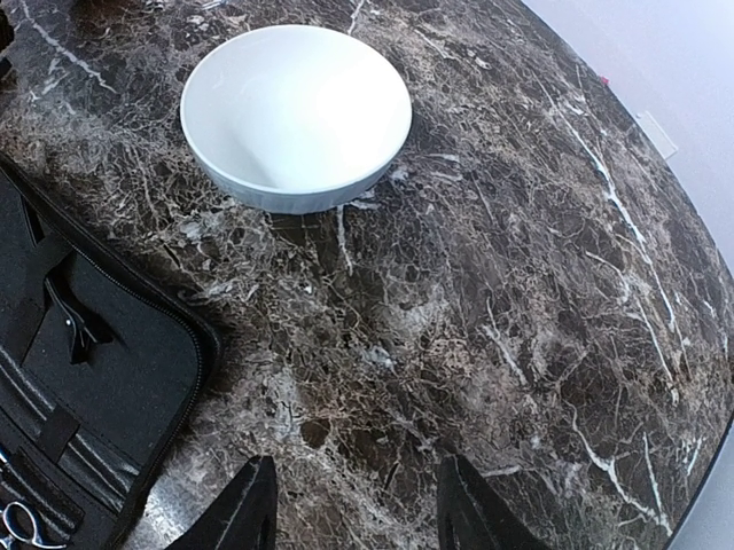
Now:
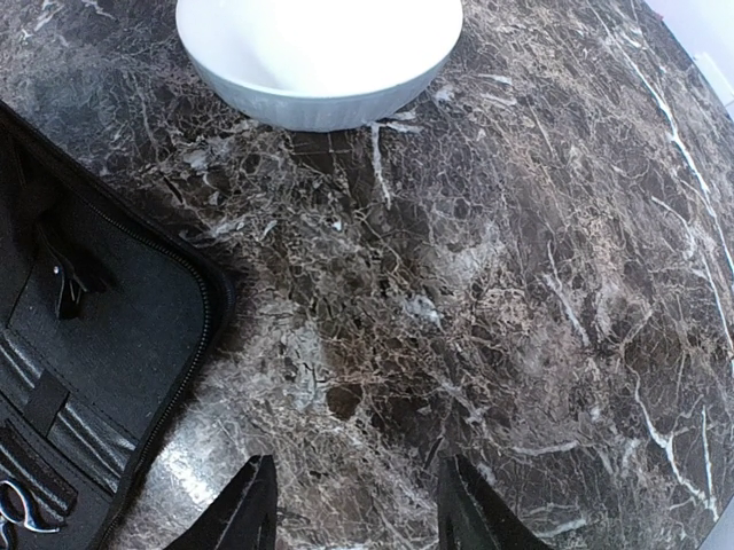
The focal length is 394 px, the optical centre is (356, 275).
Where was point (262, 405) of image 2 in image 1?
[247, 436]
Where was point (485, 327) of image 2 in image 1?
[432, 371]
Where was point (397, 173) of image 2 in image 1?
[358, 245]
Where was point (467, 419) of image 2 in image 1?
[419, 448]
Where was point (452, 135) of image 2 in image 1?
[405, 211]
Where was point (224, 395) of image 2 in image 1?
[215, 428]
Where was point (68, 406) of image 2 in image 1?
[78, 436]
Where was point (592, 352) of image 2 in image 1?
[529, 389]
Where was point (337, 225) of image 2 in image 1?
[308, 289]
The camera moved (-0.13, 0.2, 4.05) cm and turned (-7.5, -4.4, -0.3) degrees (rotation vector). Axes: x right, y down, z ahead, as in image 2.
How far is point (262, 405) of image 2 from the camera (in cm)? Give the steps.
In image 1: (247, 436)
Lens distortion: too large to triangulate
Estimated depth ~ 16.2 cm
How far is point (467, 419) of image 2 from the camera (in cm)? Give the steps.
In image 1: (419, 448)
Lens distortion: too large to triangulate
Estimated depth ~ 17.2 cm
